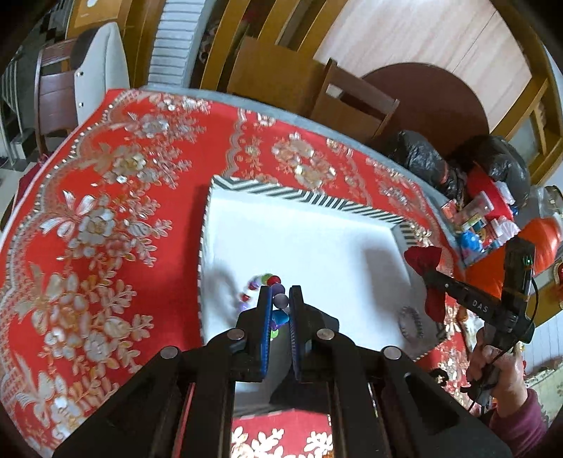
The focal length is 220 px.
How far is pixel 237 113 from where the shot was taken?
0.37 m

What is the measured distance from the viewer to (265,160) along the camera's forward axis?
1.090ft

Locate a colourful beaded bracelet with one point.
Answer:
[261,281]

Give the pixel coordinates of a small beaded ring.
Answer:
(410,322)

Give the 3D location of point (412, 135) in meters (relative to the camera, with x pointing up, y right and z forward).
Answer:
(0.434, 0.559, 0.727)

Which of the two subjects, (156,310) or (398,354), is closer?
(398,354)

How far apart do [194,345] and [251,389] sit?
0.205 ft

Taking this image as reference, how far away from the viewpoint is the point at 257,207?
26.4cm

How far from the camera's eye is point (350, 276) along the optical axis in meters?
0.27

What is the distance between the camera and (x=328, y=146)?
0.45 metres

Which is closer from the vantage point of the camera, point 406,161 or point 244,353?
point 244,353

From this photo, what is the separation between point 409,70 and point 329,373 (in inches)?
49.90

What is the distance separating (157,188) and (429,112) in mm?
1331

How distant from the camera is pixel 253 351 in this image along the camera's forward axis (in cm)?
7.4

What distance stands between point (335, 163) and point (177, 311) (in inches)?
15.42

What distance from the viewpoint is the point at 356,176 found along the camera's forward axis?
0.43 meters

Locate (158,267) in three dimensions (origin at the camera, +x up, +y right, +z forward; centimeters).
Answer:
(-3.0, -11.7, 18.1)

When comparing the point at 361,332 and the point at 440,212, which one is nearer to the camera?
the point at 361,332

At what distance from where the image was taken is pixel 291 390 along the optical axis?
12.5 centimetres
